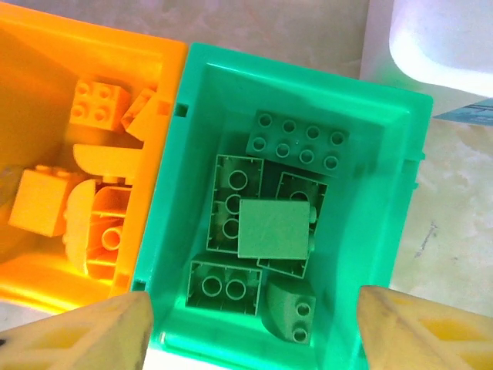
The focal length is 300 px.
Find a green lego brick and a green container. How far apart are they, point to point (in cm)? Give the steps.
Green lego brick: at (225, 283), depth ~ 19.9 cm
Green container: at (228, 85), depth ~ 16.6 cm
Difference across the image ~ 12.1 cm
Depth difference = 19.9 - 16.6 = 3.3 cm
Distance = sqrt(difference across the image**2 + depth difference**2) = sqrt(12.1**2 + 3.3**2) = 12.5 cm
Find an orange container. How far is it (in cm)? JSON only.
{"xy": [48, 52], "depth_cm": 18.0}
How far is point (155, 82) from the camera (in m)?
0.19
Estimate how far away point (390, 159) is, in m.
0.15
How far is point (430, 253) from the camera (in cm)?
21.2
